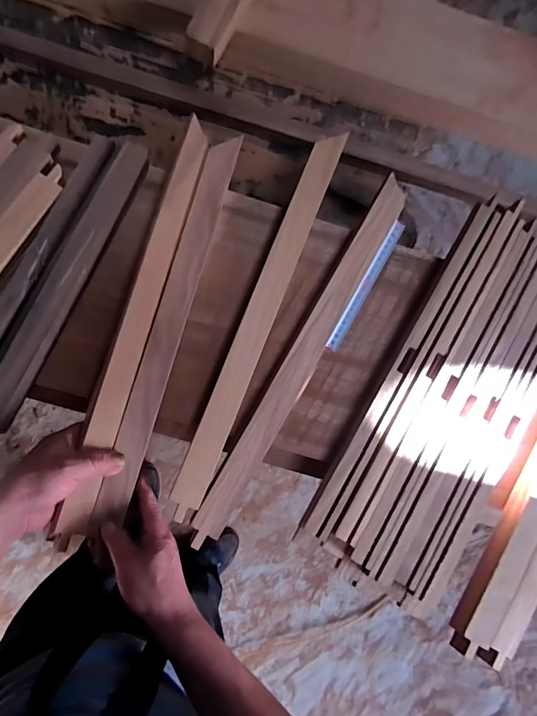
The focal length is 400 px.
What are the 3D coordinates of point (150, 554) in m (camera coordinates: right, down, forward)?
(-0.117, 0.196, 0.366)

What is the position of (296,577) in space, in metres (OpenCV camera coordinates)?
(0.083, 0.703, 1.221)

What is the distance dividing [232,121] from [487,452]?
1.898 feet

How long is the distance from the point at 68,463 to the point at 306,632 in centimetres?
118.4

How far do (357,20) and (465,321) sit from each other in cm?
47.7

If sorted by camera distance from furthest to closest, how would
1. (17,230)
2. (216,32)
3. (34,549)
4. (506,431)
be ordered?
1. (34,549)
2. (216,32)
3. (506,431)
4. (17,230)

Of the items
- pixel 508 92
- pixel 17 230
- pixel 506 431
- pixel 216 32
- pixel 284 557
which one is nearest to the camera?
pixel 17 230

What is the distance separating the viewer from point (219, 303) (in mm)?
492

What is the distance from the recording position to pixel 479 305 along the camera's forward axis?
52.7cm

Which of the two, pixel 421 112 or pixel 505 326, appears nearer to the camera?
pixel 505 326

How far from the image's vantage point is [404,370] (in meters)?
0.492

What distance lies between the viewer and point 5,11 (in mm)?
586

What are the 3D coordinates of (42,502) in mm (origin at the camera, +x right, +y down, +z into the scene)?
(-216, 138, 345)

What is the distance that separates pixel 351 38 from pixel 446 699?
68.16 inches

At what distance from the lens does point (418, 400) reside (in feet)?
1.593

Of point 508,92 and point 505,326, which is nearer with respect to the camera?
point 505,326

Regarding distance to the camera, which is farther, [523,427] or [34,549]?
[34,549]

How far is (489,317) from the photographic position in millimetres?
526

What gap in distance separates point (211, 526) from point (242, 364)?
18.4 cm

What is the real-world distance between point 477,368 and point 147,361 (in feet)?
1.292

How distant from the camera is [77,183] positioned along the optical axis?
0.448 meters

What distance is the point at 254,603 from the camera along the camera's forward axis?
3.897ft

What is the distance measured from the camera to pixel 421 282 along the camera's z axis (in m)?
0.550
